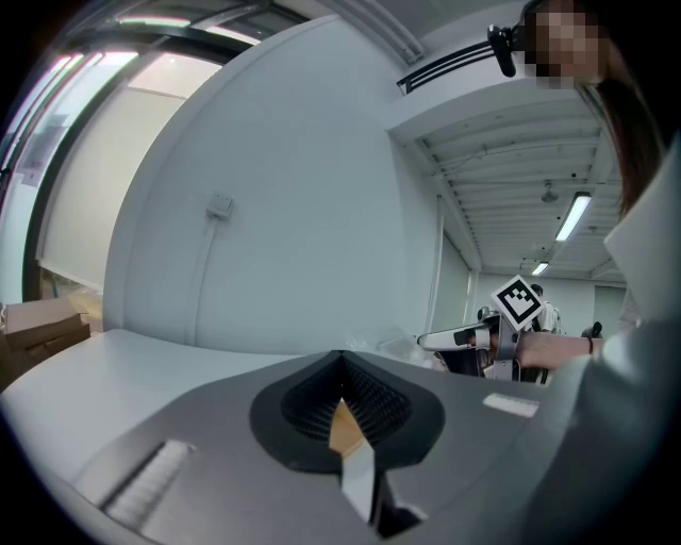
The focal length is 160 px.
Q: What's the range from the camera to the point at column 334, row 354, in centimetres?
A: 9.6 centimetres
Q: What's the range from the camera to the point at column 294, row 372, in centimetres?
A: 7.1 centimetres
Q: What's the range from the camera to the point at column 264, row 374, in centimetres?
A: 6.5 centimetres
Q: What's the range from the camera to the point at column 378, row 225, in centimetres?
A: 103.8 centimetres
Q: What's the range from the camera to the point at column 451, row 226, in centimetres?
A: 241.8 centimetres
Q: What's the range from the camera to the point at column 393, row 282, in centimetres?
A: 116.0 centimetres
